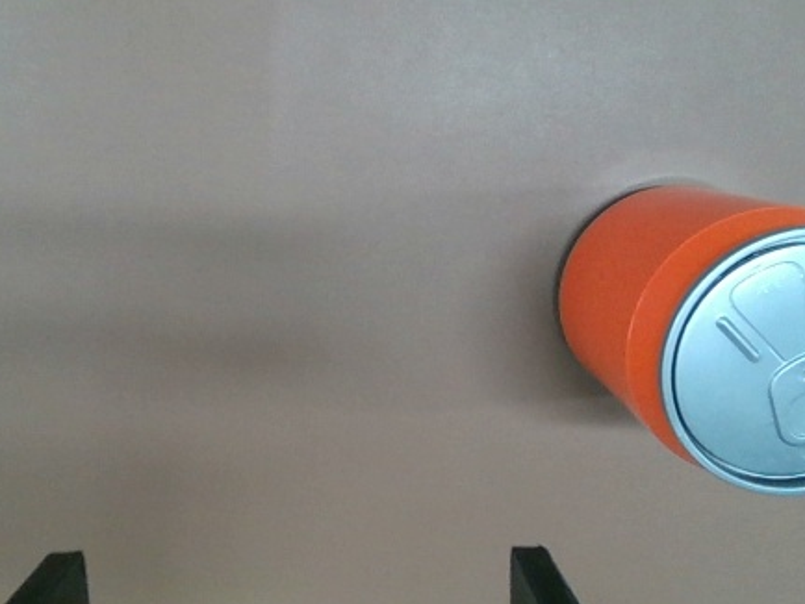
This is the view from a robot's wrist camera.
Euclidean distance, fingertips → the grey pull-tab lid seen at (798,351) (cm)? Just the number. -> 37.4
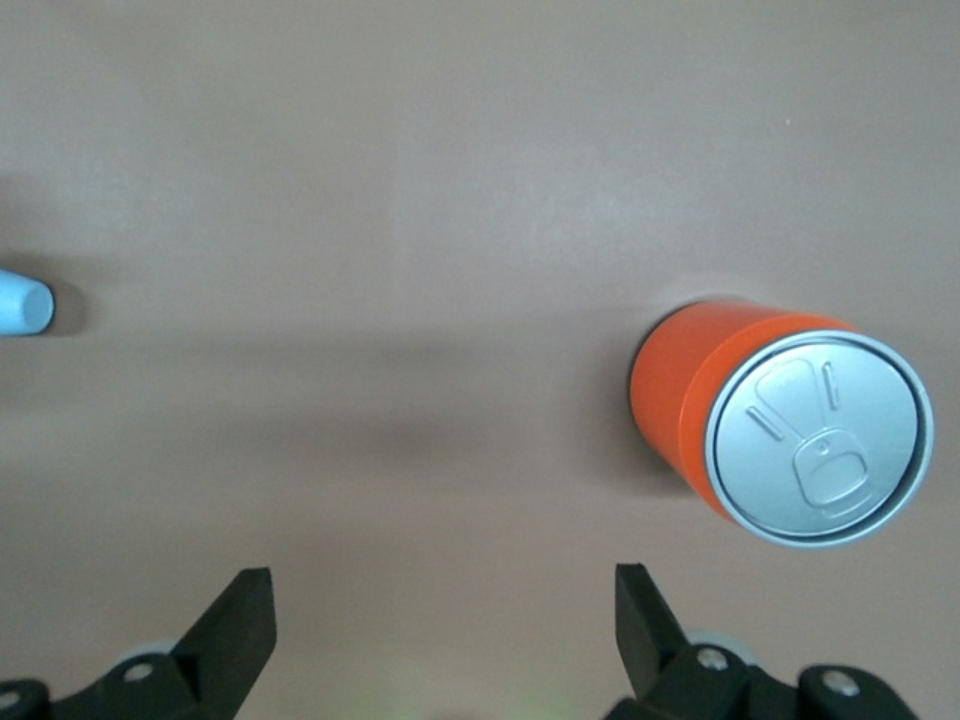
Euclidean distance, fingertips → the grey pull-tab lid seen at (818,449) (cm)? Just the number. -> 36.0
